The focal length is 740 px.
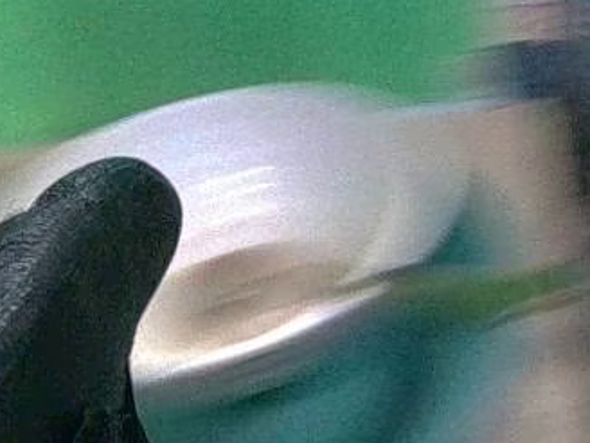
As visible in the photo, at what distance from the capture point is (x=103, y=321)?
0.081 meters

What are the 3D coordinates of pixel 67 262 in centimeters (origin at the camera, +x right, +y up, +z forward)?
(-2.2, -0.4, 7.4)

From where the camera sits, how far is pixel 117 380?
86 millimetres

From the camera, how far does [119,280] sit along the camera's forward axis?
0.281ft

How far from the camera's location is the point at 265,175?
29.3cm

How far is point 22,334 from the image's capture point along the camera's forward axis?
6.6 centimetres

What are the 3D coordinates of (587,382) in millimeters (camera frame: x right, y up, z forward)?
(97, -53, 243)

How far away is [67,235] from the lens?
7.8cm

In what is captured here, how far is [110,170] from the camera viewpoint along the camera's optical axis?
94 mm

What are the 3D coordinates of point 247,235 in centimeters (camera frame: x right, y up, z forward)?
(-1.8, -0.5, 28.1)

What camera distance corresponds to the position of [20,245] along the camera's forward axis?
0.250ft

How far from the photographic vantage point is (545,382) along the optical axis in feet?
0.799
